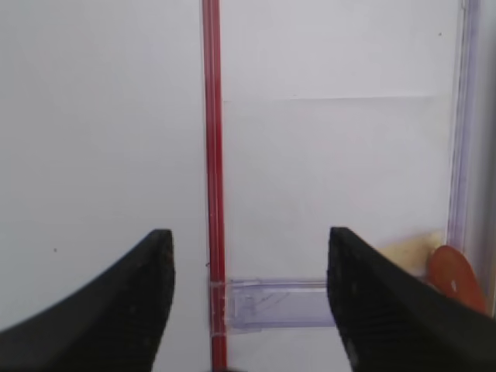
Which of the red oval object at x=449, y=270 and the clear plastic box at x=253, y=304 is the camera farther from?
Comparing the red oval object at x=449, y=270 with the clear plastic box at x=253, y=304, the object at greater depth is the clear plastic box.
